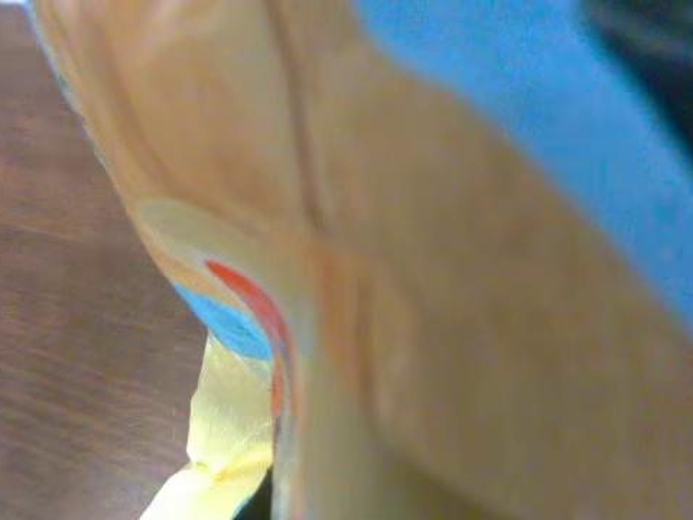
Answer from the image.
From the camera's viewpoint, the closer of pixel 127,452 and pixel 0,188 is pixel 127,452.
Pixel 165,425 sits 0.218 m from the camera.
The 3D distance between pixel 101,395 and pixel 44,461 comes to 0.040 m.
